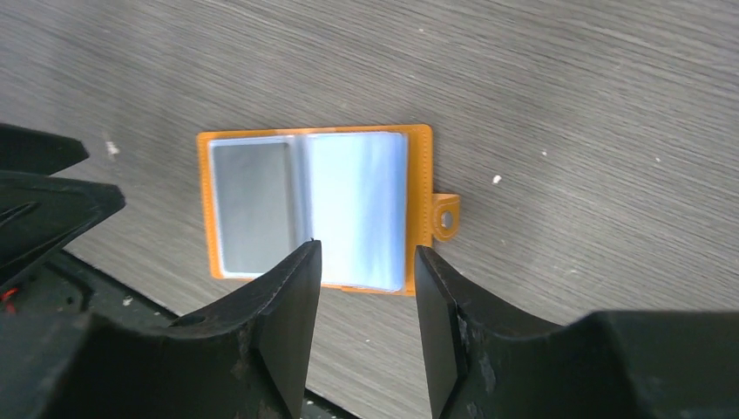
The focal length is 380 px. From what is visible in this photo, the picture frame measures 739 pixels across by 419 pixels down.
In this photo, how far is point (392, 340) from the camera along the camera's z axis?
25.2 cm

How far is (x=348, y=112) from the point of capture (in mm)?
234

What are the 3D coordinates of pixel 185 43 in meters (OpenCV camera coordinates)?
(-0.127, -0.114, 0.254)

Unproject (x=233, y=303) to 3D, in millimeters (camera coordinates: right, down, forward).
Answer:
(-32, 21, 87)

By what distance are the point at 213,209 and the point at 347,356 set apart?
0.139m

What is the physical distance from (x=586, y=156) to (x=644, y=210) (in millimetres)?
43

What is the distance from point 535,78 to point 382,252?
131 millimetres

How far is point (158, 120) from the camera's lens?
0.880 ft

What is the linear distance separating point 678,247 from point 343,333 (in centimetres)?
20.4

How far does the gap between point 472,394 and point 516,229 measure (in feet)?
0.560

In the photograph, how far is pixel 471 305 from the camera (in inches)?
3.35

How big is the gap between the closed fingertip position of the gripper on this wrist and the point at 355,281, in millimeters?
91

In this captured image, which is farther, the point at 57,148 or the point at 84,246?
the point at 84,246

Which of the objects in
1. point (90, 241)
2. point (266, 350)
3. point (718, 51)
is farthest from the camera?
point (90, 241)

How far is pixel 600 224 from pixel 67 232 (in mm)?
277

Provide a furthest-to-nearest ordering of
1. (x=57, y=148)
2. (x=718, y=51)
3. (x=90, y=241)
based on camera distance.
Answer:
(x=90, y=241) → (x=57, y=148) → (x=718, y=51)

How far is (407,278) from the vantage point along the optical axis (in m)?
0.233

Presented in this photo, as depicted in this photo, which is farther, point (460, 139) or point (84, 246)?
point (84, 246)

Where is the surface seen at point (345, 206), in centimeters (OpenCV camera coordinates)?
(-1.6, -0.3, 23.1)

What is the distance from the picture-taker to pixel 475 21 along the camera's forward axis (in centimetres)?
20.9

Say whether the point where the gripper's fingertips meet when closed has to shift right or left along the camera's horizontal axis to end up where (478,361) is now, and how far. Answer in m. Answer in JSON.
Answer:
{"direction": "right", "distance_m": 0.020}

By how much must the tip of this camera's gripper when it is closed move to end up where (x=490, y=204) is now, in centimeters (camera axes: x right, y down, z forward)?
(7.3, -2.1, 7.3)

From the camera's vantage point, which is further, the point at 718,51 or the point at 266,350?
the point at 718,51

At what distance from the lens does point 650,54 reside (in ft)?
0.628

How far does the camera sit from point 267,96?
245 mm

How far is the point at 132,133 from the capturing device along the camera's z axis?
0.276m

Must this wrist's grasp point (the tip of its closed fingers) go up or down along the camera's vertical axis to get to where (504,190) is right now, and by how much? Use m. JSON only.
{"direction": "up", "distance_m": 0.029}
